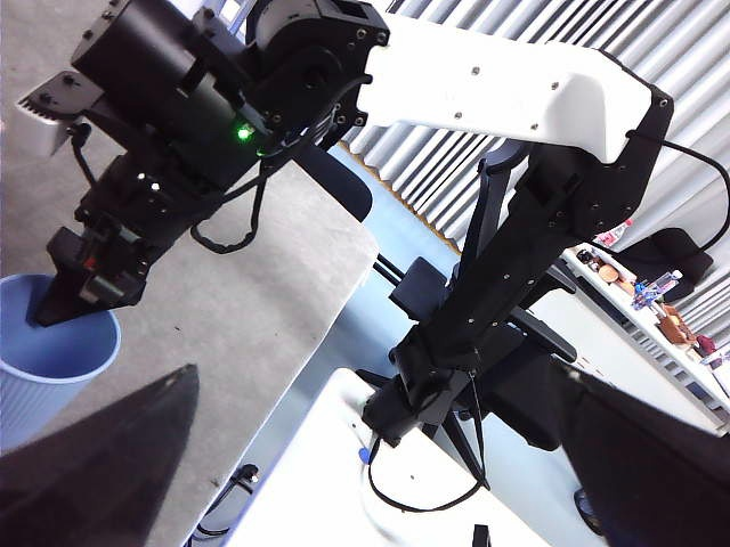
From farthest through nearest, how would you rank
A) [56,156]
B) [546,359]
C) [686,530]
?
[546,359], [56,156], [686,530]

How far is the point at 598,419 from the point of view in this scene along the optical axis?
0.108 m

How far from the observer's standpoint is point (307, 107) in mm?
309

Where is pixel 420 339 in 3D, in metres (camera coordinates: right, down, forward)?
(0.050, 0.070, 0.552)

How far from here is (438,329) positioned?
529mm

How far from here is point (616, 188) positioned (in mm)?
406

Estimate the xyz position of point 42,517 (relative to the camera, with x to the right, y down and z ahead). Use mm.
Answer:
(-50, 37, 78)

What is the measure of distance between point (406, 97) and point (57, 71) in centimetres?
57.0

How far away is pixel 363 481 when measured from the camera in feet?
1.825

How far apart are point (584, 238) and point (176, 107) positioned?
1.080 feet

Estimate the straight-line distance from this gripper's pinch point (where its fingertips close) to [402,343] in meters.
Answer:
0.449

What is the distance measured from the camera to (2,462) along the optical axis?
84 millimetres

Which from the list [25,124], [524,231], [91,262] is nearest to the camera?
[25,124]

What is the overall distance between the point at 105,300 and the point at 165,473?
0.271 m

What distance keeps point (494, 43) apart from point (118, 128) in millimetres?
234

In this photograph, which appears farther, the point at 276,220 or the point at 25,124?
the point at 276,220

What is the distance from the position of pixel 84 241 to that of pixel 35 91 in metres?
0.095

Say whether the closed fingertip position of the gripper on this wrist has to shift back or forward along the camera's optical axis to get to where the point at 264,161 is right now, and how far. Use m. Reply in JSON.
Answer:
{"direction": "forward", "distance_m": 0.194}

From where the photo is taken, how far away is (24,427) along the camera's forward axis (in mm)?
347

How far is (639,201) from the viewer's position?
0.414m

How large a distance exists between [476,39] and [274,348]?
15.77 inches

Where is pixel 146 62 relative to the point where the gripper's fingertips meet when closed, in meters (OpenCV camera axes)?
(-0.119, -0.139, 0.141)

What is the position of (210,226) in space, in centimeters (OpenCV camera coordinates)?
(-21.2, -6.2, 67.4)

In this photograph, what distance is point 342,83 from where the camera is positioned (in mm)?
306

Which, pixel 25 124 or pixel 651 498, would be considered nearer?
pixel 651 498

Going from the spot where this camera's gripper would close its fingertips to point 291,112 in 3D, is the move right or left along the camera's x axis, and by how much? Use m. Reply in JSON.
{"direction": "left", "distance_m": 0.049}

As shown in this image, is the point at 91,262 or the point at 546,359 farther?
the point at 546,359
